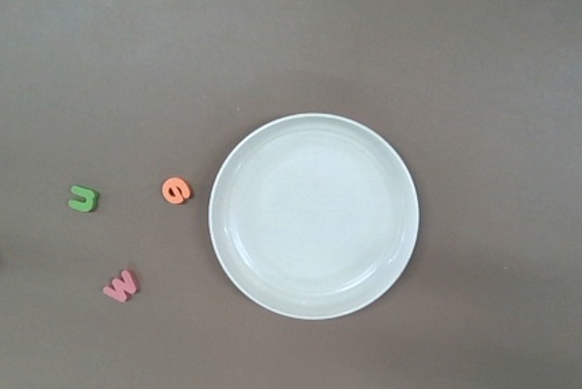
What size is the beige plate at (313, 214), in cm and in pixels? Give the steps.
Actual size ≈ 20.0 cm
Opposite edges: (209, 216), (418, 216)
Apparent size = 418 - 209 = 209 px
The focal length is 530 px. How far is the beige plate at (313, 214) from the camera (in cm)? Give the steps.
Distance from the camera = focal length · actual size / apparent size = 530 · 20.0 / 209 = 50.7 cm
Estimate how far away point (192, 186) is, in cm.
51.9
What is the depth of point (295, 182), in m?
0.508
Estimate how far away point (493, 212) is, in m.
0.512
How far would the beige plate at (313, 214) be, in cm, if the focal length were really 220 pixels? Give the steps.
Distance from the camera = focal length · actual size / apparent size = 220 · 20.0 / 209 = 21.1 cm
